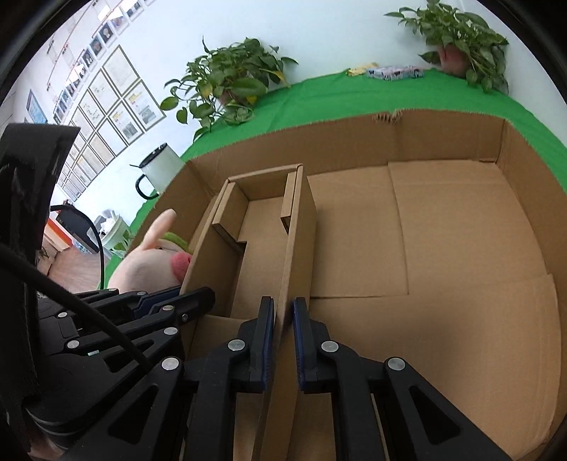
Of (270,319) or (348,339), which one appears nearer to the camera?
(270,319)

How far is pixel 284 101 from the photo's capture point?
60.2cm

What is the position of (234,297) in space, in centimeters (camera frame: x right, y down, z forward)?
(-4.5, 4.6, 18.8)

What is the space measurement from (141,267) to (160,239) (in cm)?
4.1

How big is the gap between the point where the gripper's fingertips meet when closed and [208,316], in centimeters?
6.9

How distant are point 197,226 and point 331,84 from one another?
66.6cm

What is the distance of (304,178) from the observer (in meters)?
0.187

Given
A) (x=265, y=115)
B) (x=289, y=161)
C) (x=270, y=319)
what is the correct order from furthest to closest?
(x=265, y=115), (x=289, y=161), (x=270, y=319)

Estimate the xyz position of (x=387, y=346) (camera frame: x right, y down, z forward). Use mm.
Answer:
(70, 69, 126)

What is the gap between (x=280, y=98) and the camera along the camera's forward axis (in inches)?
25.67

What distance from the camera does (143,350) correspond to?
77mm

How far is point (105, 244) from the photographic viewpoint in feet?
1.062

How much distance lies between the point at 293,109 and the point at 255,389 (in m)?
0.611

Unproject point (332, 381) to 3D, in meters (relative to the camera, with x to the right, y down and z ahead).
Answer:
(0.017, 0.047, 0.064)

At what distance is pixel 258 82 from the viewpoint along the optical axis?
58.8cm

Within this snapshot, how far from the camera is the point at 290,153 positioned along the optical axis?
24.3 centimetres

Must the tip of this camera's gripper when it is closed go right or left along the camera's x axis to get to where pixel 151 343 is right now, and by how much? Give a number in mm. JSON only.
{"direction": "left", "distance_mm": 64}

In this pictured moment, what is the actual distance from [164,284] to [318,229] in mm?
152

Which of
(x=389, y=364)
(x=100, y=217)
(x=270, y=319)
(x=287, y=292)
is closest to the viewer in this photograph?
(x=389, y=364)

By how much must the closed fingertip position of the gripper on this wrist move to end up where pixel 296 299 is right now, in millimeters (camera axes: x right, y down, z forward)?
(5, -7, -11)

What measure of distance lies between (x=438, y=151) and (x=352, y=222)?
0.466 feet

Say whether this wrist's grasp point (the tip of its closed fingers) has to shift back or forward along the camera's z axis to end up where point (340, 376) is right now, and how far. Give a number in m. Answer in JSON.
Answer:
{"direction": "back", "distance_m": 0.069}

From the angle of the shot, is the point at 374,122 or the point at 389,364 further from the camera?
the point at 374,122

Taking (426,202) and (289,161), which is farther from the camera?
(289,161)

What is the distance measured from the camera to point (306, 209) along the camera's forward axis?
0.585 feet

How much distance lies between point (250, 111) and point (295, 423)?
795 mm

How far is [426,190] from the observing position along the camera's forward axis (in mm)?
185
